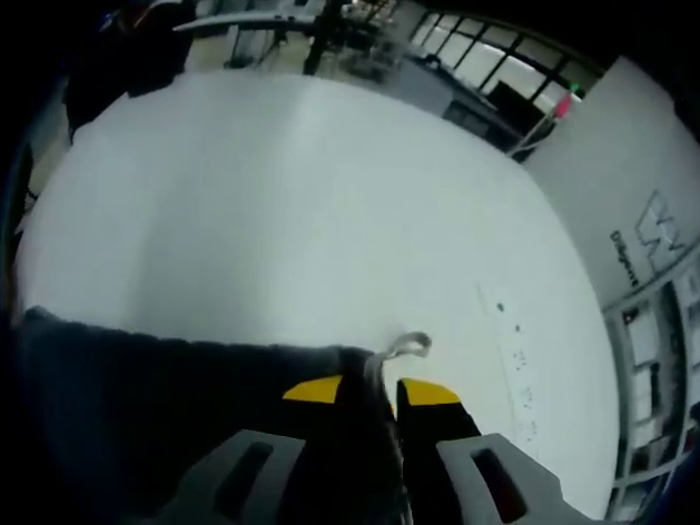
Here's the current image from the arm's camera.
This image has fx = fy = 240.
As far as I can tell, point (512, 334) is 8 in from the camera.
As far as I can tell, point (278, 462) is 2 in from the camera.
As far as I can tell, point (328, 400) is 3 in from the camera.
